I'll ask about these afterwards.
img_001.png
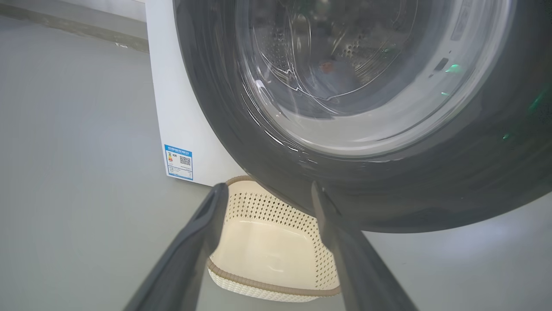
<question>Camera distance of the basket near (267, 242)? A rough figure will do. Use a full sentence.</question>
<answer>Seen from the camera, the basket near (267, 242) lies at a depth of 52 centimeters.</answer>
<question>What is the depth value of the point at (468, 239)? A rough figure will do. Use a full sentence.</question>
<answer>The depth at the point at (468, 239) is 68 centimeters.</answer>
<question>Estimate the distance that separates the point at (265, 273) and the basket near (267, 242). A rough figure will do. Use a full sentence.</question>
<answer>The actual distance between the point at (265, 273) and the basket near (267, 242) is close to 7 centimeters.</answer>
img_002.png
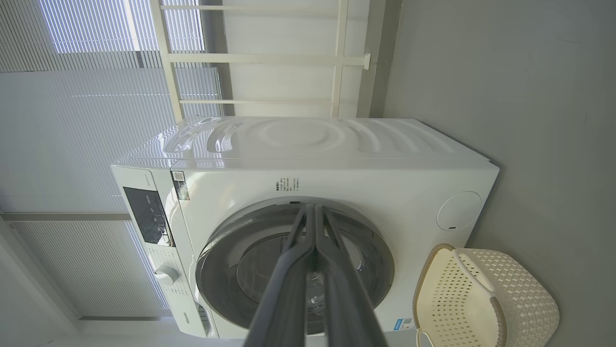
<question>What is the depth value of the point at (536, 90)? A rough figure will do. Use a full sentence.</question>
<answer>Relative to the camera, the point at (536, 90) sits at a depth of 42 centimeters.</answer>
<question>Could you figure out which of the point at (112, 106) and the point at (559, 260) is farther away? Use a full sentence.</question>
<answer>Comparing how far the point at (112, 106) and the point at (559, 260) are from the camera, the farther is the point at (112, 106).</answer>
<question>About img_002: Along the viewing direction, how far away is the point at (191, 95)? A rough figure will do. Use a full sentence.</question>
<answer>The z-distance from the camera to the point at (191, 95) is 100 centimeters.</answer>
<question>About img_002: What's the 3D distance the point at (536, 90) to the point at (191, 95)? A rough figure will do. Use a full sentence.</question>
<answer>Taking depth into account, the point at (536, 90) and the point at (191, 95) are 109 centimeters apart.</answer>
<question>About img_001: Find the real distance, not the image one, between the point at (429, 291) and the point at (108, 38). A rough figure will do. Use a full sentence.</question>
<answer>From the point at (429, 291) to the point at (108, 38) it is 148 centimeters.</answer>
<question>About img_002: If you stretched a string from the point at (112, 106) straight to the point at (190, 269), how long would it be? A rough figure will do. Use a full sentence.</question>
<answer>The distance from the point at (112, 106) to the point at (190, 269) is 94 centimeters.</answer>
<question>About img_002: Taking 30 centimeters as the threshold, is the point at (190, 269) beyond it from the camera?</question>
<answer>Yes.</answer>
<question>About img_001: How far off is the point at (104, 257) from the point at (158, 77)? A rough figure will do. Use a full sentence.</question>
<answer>The real-world distance between the point at (158, 77) and the point at (104, 257) is approximately 37 centimeters.</answer>
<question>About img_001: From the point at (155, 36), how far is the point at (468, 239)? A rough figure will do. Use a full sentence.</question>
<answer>The point at (155, 36) and the point at (468, 239) are 104 centimeters apart.</answer>
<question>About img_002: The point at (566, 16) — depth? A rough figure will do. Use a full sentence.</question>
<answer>The camera is separated from the point at (566, 16) by 36 centimeters.</answer>
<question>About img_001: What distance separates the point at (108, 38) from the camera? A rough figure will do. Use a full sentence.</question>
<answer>The point at (108, 38) sits 90 centimeters from the camera.</answer>
